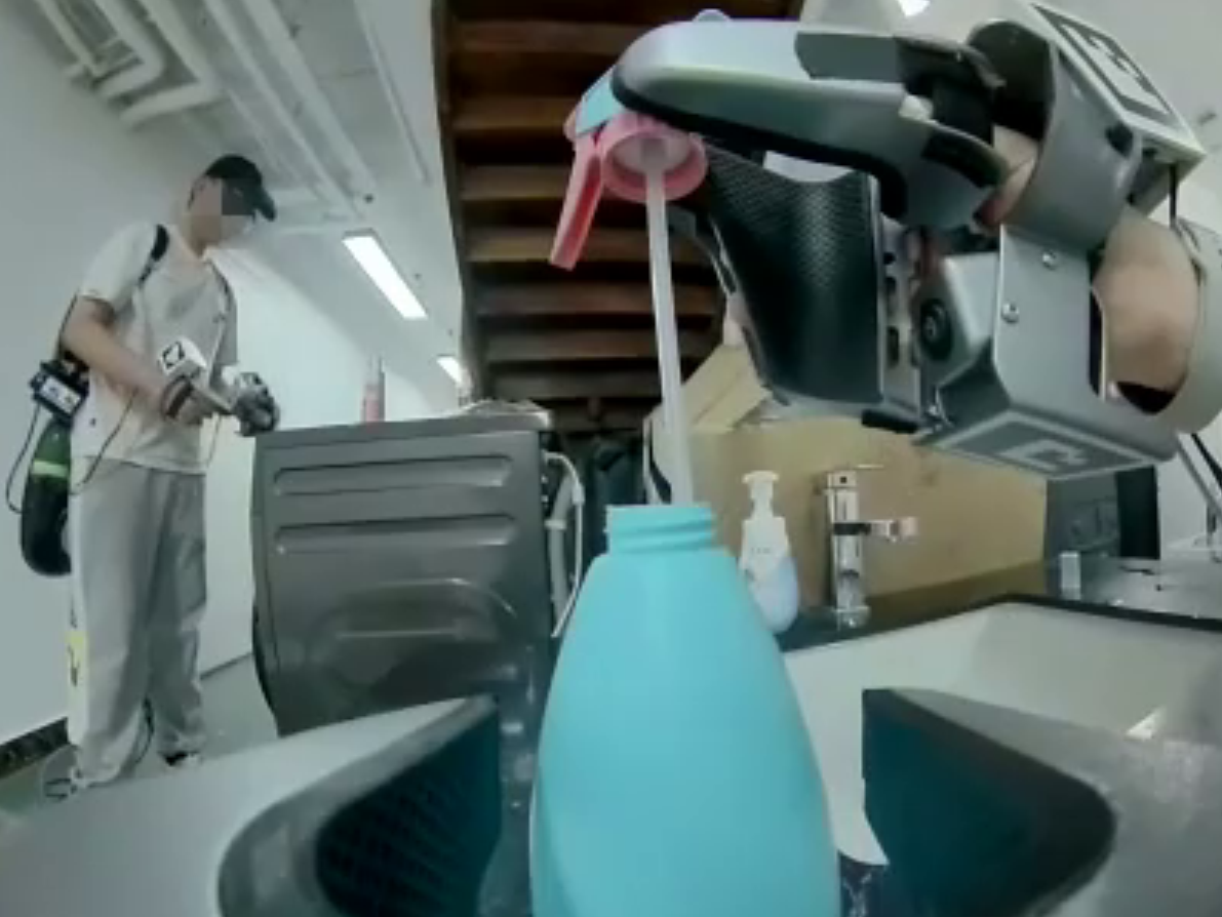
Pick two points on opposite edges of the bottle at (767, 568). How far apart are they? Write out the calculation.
True size ≈ 17.0 cm
Edges: (749, 476), (781, 632)
Size in the image = √((781 − 749)² + (632 − 476)²) = 159 px
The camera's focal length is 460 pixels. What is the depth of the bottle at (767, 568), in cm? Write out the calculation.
Distance = focal length × true size / size in the image = 460 × 17.0 / 159 = 49.2 cm
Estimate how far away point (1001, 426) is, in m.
0.107
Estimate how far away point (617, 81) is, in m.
0.104
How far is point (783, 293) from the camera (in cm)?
15.0
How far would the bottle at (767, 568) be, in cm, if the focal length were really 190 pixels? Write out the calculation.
Distance = focal length × true size / size in the image = 190 × 17.0 / 159 = 20.3 cm
